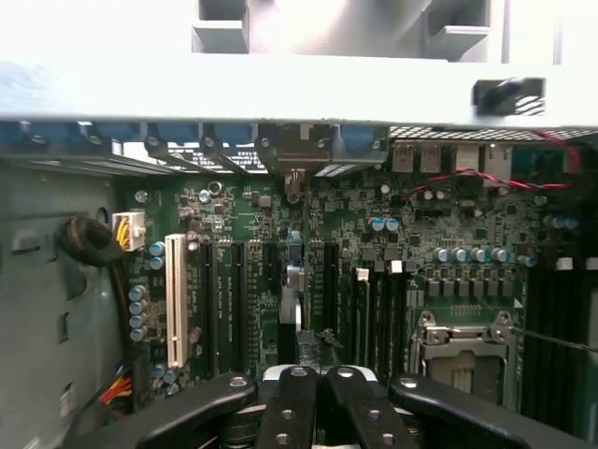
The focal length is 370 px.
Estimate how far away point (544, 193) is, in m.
0.25
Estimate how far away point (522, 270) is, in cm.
25.5
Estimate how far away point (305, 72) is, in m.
0.09
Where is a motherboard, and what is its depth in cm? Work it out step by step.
Location: (397, 259)
Edge pixels: (129, 263), (525, 280)
Size in pixels = sqrt((525 - 129)**2 + (280 - 263)**2) = 396 px
Actual size ~ 27.3 cm
Depth = focal length * actual size / size in pixels = 370 * 27.3 / 396 = 25.5 cm
